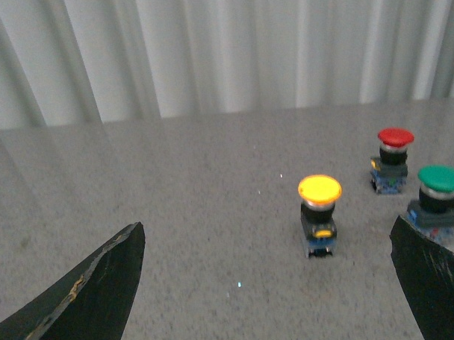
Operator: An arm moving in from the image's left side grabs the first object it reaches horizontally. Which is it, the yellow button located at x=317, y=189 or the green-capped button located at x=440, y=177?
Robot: the yellow button
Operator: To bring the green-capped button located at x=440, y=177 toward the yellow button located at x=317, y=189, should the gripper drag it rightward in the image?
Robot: no
